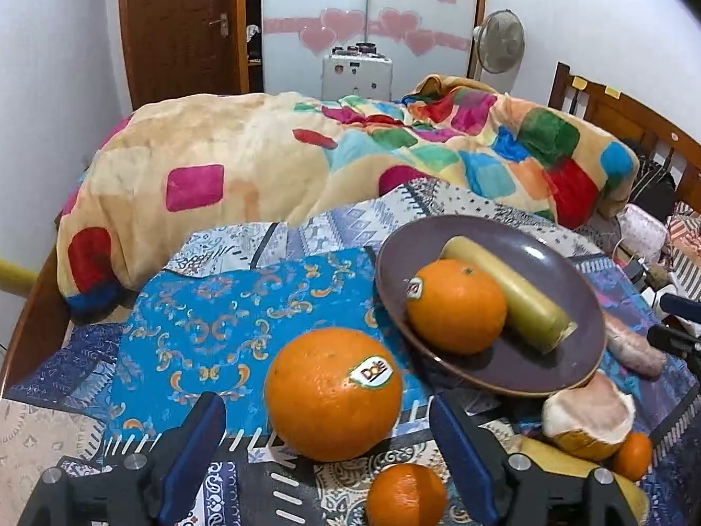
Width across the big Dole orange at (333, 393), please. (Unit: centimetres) approximately 6.2 cm
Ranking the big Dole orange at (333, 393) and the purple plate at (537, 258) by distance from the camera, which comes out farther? the purple plate
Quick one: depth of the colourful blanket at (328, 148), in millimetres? approximately 499 mm
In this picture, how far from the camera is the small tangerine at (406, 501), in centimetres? approximately 11.4 cm
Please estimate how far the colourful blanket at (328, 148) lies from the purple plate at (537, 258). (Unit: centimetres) approximately 38.9 cm
